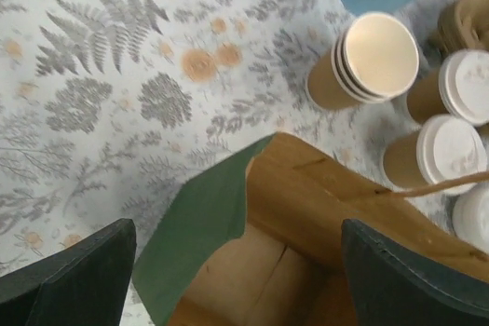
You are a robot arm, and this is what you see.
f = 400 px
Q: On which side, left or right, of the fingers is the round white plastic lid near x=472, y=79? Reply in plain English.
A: right
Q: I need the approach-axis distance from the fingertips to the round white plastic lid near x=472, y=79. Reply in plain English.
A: 0.300 metres.
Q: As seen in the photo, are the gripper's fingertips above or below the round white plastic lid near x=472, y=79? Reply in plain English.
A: In the photo, the gripper's fingertips are below the round white plastic lid near x=472, y=79.
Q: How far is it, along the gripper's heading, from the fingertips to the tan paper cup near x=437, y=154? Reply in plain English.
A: 0.209 metres ahead.
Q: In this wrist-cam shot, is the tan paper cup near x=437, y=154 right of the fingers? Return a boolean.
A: true
